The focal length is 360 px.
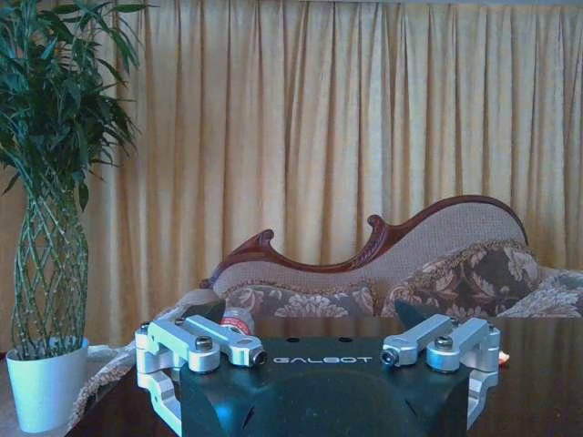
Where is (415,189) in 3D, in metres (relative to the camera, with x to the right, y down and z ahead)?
(0.820, -0.222, 2.398)

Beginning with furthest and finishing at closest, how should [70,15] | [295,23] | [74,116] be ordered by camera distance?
[295,23], [70,15], [74,116]

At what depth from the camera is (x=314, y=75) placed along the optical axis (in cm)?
234.8

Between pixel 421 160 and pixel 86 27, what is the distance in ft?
6.997

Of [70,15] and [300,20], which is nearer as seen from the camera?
[70,15]

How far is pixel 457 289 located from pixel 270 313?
831 mm

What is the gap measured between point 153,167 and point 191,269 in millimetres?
719

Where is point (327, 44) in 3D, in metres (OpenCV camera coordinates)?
(0.224, -1.169, 2.335)

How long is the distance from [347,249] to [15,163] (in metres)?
1.843

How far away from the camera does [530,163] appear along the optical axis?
7.979ft

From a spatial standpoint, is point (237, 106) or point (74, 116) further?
point (237, 106)

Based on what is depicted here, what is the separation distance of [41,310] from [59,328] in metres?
0.123

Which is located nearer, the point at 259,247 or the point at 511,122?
the point at 259,247

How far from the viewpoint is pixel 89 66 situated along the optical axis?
5.756 feet

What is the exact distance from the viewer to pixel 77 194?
1.887 metres

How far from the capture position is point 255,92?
92.44 inches

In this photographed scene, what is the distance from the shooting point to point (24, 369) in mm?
1572

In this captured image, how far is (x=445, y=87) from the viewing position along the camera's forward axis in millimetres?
2397

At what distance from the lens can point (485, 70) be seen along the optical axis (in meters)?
2.389

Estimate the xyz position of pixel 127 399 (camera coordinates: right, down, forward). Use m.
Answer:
(-0.186, 0.198, 0.399)

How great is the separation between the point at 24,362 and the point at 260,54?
2115 millimetres

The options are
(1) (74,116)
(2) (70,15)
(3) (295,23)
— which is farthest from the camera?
(3) (295,23)

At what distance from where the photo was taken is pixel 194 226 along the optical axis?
7.766 feet
